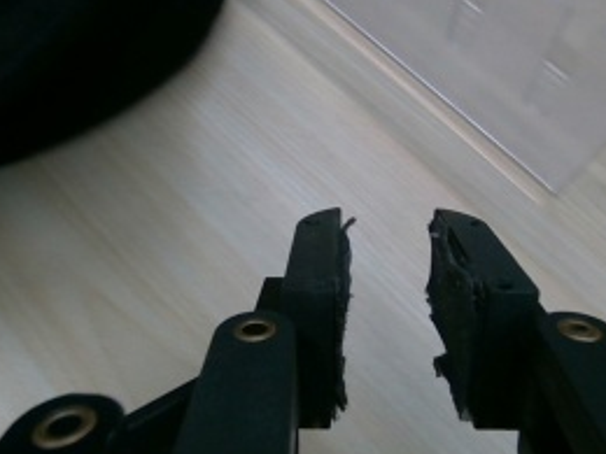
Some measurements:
[request] What depth would a depth sensor at the camera report for pixel (99, 189)?
[reply] 177 millimetres.
[request] whether pixel (257, 380) is farther from the viewer than pixel (586, 217)
[reply] No.
[request] what is distance between pixel (579, 189) and pixel (411, 50)
[reply] 92 millimetres.
[request] What is the distance between the camera and pixel (127, 359)?
[reply] 152 millimetres.
[request] Report the depth value at pixel (411, 50).
[reply] 211 millimetres.
